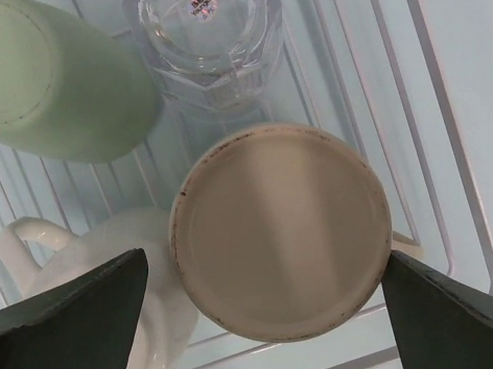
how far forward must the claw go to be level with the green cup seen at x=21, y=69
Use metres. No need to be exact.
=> 0.06m
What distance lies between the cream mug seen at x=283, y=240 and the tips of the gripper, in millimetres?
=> 13mm
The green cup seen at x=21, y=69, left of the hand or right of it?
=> Left
